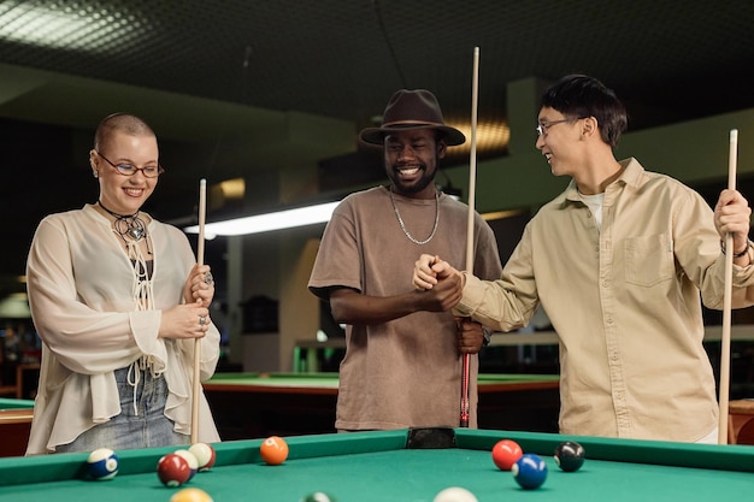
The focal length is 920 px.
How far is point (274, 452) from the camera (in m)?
1.943
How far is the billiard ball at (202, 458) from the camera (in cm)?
183.3
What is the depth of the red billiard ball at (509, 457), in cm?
184.9
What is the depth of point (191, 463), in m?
1.731
